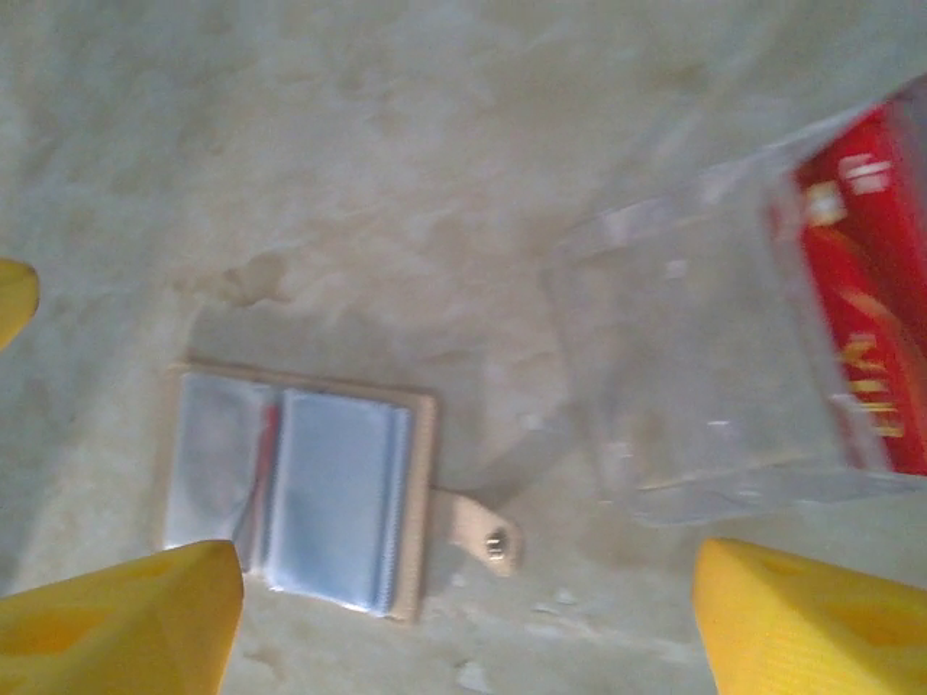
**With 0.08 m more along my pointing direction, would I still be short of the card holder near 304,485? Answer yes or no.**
yes

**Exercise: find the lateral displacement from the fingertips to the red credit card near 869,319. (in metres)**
0.107 m right

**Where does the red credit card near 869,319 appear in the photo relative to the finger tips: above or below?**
above

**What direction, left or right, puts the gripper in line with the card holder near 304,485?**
left

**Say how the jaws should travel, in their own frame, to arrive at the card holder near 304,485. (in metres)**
0.076 m left / 0.102 m down / 0.149 m forward

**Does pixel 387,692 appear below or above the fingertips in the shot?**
below

